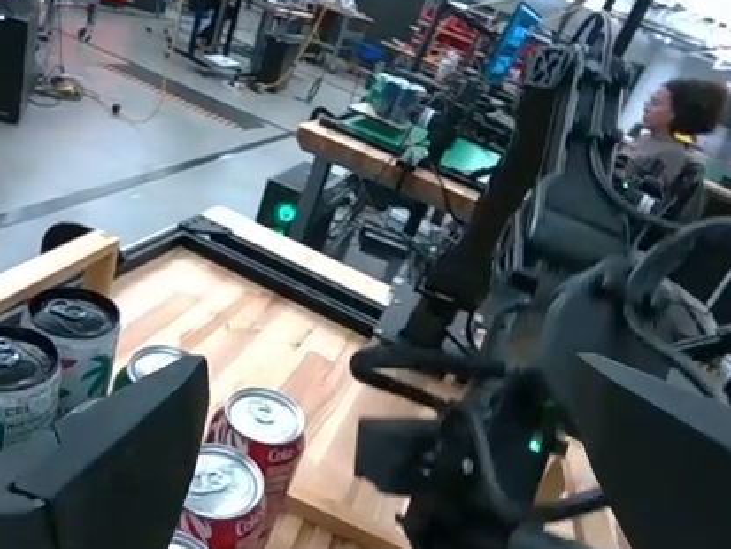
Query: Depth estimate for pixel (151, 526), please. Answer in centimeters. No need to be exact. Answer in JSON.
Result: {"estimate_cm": 8}
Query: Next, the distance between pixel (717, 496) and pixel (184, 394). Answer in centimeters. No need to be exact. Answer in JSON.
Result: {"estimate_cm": 8}
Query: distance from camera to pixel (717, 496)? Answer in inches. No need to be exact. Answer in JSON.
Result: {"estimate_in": 3}
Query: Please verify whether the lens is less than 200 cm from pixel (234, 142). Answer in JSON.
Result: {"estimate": false}
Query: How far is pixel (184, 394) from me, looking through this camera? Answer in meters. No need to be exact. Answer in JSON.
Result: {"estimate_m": 0.09}
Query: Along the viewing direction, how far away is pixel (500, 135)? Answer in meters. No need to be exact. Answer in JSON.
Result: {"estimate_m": 1.95}
